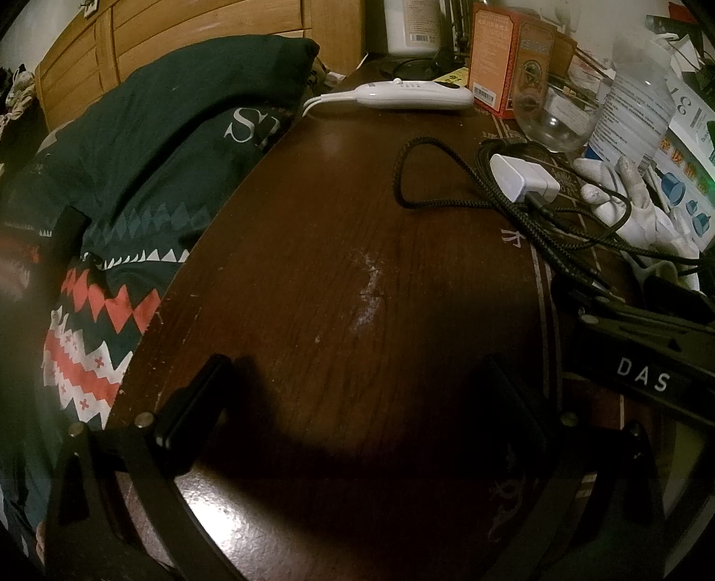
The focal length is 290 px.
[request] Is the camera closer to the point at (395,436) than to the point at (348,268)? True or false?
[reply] true
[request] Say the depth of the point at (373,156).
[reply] about 9.1 inches
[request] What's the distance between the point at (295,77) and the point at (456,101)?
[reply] about 8.1 inches
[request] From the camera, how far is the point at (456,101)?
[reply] about 10.8 inches
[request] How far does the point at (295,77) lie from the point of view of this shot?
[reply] about 11.1 inches
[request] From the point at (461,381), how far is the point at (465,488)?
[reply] about 2.1 inches
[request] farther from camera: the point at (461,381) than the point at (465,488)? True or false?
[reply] true
